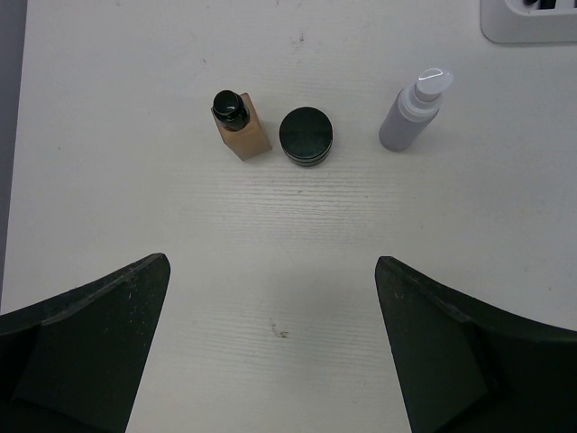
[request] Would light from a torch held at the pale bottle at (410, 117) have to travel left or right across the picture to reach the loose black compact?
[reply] left
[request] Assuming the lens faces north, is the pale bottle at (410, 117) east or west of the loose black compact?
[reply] east
